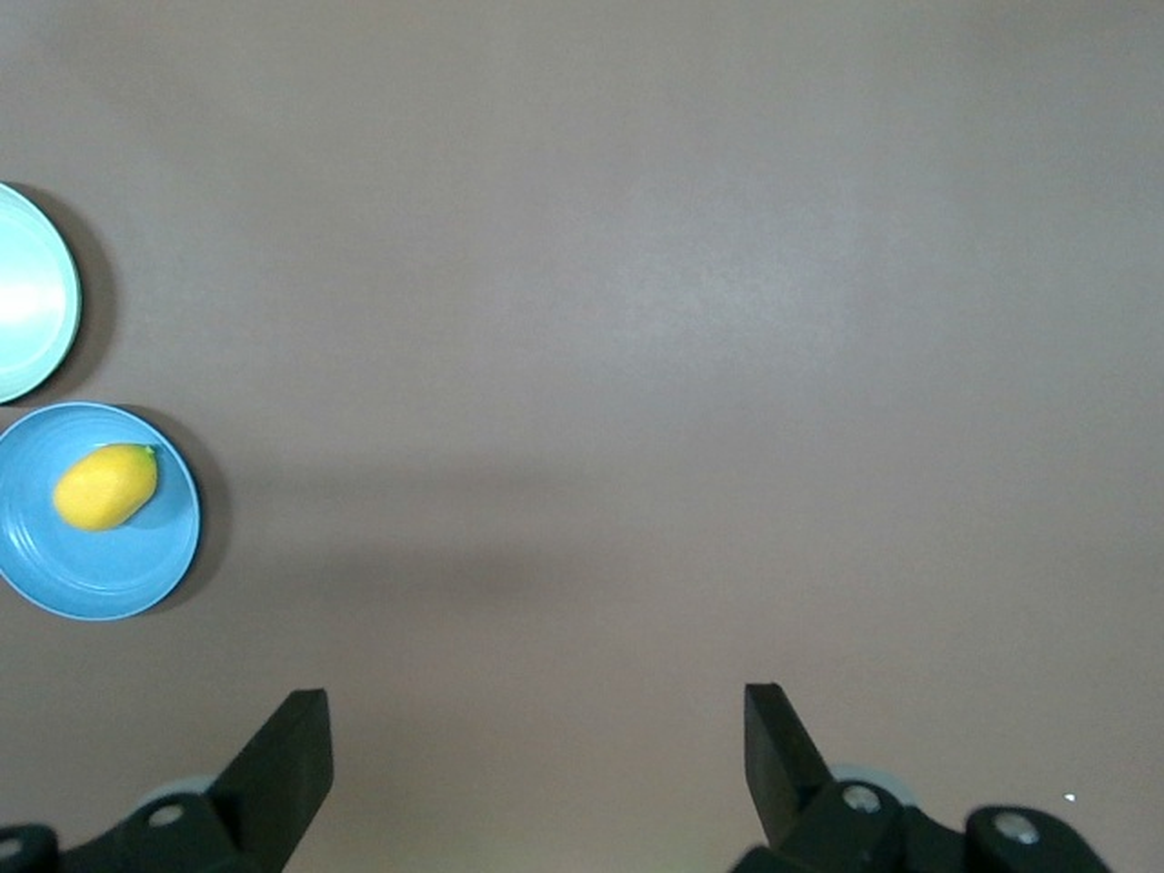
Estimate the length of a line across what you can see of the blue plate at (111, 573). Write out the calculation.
Actual size ≈ 19.5 cm
Edge pixels: (100, 404), (100, 619)
Apparent size = 619 - 404 = 215 px
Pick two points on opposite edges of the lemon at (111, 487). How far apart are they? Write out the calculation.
Actual size ≈ 6.1 cm
Edge pixels: (82, 458), (136, 512)
Apparent size = √((136 - 82)² + (512 - 458)²) = 76 px
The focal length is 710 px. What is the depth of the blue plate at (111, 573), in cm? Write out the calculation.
Depth = focal length · actual size / apparent size = 710 · 19.5 / 215 = 64.4 cm
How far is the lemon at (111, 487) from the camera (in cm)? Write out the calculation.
Depth = focal length · actual size / apparent size = 710 · 6.1 / 76 = 57.0 cm
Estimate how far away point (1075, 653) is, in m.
0.641
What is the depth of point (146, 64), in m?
0.597
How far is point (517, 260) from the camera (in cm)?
61.0
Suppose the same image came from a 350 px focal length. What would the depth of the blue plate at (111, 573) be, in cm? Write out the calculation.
Depth = focal length · actual size / apparent size = 350 · 19.5 / 215 = 31.7 cm
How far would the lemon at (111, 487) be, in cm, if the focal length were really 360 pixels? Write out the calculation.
Depth = focal length · actual size / apparent size = 360 · 6.1 / 76 = 28.9 cm
